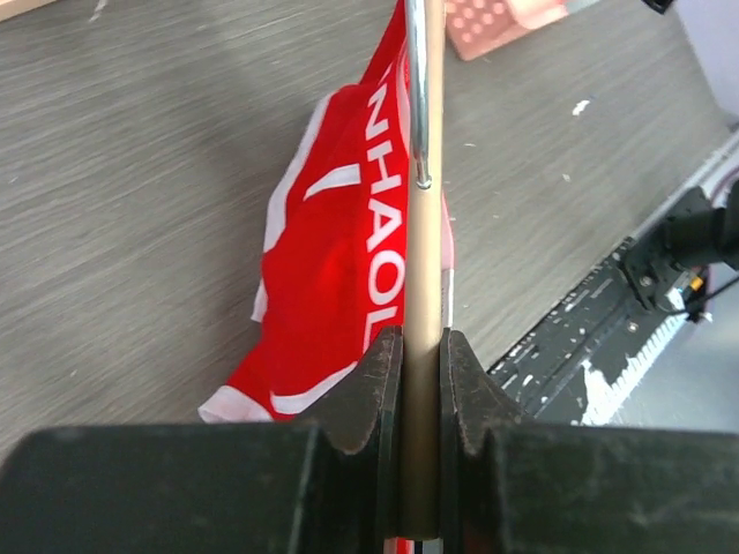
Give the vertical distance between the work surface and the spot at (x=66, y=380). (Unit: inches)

0.0 in

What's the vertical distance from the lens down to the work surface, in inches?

14.1 in

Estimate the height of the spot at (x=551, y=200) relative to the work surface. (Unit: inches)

0.0 in

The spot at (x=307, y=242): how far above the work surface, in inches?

4.6 in

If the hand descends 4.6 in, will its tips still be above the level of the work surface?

Yes

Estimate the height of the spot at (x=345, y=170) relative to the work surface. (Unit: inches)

5.7 in

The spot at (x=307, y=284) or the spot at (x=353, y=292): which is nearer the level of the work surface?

The spot at (x=307, y=284)

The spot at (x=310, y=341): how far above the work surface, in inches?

4.8 in

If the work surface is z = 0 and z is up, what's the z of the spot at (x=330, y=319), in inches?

5.3 in

